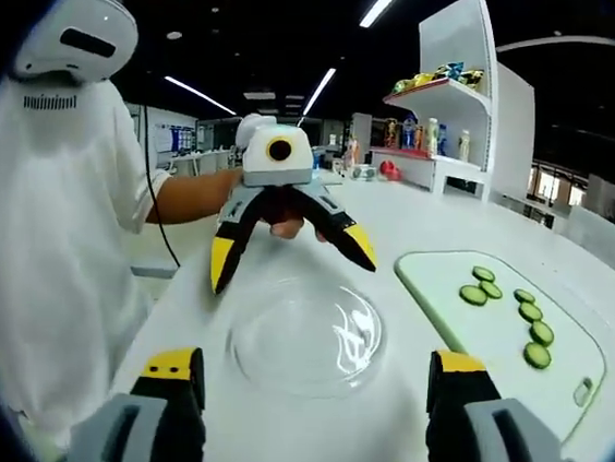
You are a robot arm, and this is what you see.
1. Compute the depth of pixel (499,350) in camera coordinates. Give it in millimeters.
114 millimeters
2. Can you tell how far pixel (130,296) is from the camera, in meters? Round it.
0.25 meters
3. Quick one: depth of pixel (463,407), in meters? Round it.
0.05 meters
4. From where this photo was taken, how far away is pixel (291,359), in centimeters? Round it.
13 centimeters
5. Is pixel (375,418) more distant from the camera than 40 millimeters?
yes
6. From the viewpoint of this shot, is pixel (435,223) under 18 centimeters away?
no
